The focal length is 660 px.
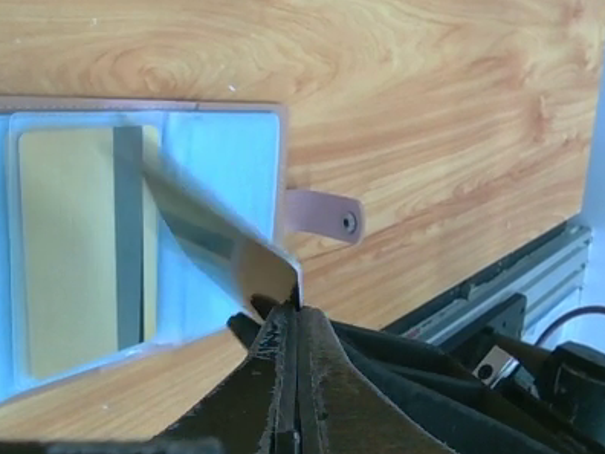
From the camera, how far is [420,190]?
1.411 ft

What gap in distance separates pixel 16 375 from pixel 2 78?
0.098 m

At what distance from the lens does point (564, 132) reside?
618 millimetres

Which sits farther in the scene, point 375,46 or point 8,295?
point 375,46

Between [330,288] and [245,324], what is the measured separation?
0.607ft

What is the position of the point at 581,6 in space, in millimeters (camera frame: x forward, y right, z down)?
(584, 246, -194)

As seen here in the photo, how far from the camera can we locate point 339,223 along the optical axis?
0.310 m

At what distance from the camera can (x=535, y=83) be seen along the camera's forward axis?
0.538 metres

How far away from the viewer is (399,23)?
14.54 inches

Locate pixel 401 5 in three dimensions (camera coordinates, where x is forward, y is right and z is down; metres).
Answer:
(0.366, 0.054, -0.122)

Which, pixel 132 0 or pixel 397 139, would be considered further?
pixel 397 139

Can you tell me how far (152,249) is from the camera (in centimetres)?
25.5

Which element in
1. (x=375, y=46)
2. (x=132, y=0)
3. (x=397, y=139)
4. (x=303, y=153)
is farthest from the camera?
(x=397, y=139)

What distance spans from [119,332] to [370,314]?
19.7cm

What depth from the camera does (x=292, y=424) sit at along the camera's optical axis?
0.085 meters

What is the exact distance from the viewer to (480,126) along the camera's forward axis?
478 millimetres

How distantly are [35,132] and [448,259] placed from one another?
0.337 meters

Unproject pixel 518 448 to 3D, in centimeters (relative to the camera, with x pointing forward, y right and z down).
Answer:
(17.1, 5.7, 5.8)

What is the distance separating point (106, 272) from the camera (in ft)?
0.788

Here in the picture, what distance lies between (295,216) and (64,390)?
5.32 inches

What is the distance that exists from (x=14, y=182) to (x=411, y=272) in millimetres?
291

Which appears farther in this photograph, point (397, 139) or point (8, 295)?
point (397, 139)

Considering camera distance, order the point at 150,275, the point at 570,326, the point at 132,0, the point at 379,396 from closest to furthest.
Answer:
the point at 379,396
the point at 132,0
the point at 150,275
the point at 570,326
